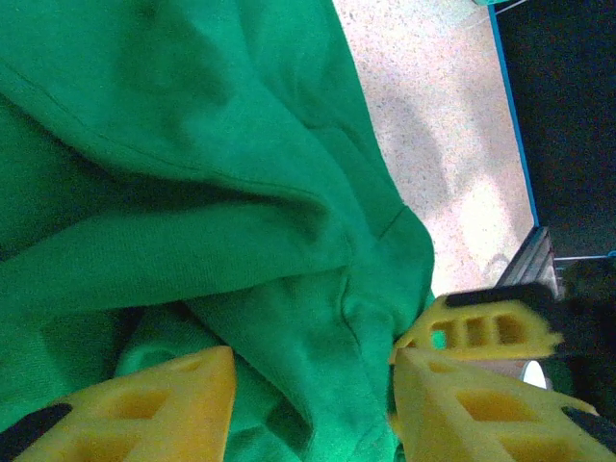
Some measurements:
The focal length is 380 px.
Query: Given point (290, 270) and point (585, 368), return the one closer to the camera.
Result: point (290, 270)
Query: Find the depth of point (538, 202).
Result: ~0.643 metres
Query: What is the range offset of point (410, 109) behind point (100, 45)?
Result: ~0.203 metres
